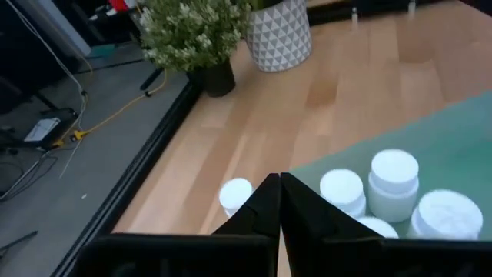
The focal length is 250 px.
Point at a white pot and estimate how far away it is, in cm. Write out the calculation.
Location: (279, 35)
Endpoints: (247, 41), (309, 31)
Size in pixels = sqrt((309 - 247)^2 + (41 - 31)^2) = 63 px
Physical size: about 12.1 cm
Depth = focal length * physical size / size in pixels = 250 * 12.1 / 63 = 48.0 cm
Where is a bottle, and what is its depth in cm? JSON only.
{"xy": [393, 175], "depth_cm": 20.3}
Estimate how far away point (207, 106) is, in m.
0.50
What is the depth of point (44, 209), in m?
1.83
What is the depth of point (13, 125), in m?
2.89
